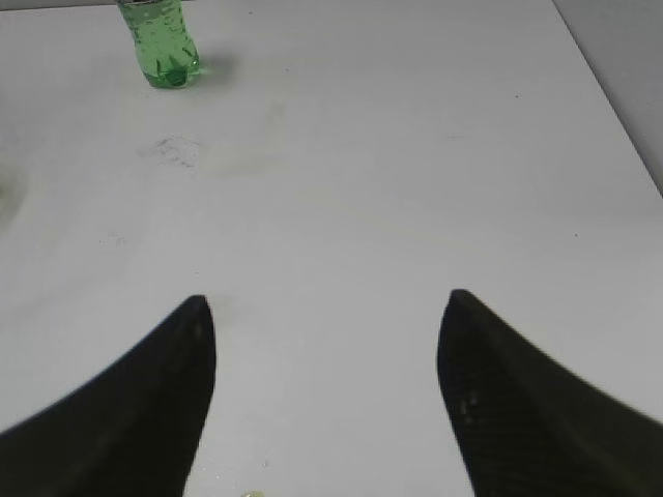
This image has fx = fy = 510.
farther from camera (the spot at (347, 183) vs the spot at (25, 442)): The spot at (347, 183).
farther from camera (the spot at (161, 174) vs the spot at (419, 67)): The spot at (419, 67).
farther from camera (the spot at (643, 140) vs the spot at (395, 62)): The spot at (395, 62).
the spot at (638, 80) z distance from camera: 18.8 inches.
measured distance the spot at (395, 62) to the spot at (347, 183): 7.1 inches.
